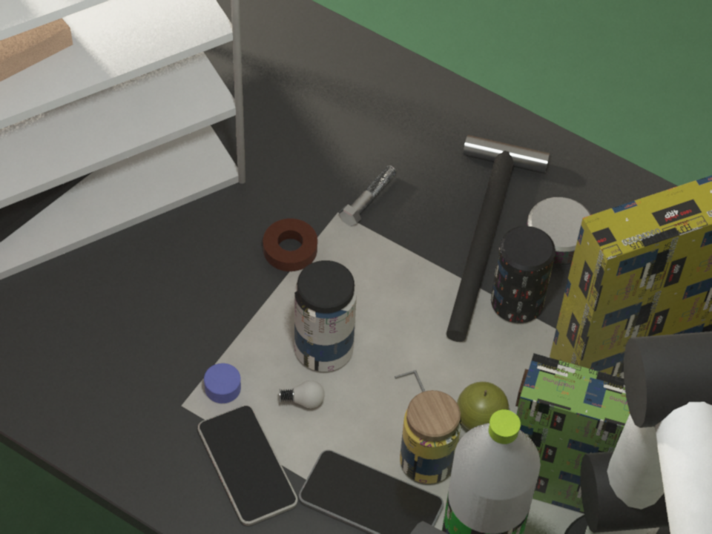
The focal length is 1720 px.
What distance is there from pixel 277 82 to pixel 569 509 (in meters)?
0.73

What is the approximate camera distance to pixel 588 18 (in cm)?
350.6

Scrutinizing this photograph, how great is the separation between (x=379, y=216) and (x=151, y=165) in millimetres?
303

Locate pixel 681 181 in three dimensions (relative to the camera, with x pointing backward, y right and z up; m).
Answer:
(-3.275, 0.620, 0.163)

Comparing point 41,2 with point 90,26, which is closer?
point 41,2

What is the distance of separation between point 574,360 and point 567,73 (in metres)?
1.49

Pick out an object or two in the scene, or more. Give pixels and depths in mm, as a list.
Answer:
- bottle [492, 479]: 1717 mm
- phone [367, 496]: 1974 mm

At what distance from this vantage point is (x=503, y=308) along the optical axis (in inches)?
82.89

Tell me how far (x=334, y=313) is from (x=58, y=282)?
1.262ft

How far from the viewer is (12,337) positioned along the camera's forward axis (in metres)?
2.09

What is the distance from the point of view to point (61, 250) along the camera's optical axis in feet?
7.07

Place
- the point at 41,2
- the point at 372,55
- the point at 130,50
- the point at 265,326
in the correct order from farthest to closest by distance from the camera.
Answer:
1. the point at 372,55
2. the point at 265,326
3. the point at 130,50
4. the point at 41,2

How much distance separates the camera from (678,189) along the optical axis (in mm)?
1888

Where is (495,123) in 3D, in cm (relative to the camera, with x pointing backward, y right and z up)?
(-230.5, 18.7, 19.2)

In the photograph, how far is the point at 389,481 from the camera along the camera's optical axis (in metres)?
1.99

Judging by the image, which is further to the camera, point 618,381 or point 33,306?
point 33,306

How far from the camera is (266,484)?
197.9 cm

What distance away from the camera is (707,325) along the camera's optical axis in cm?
206.6
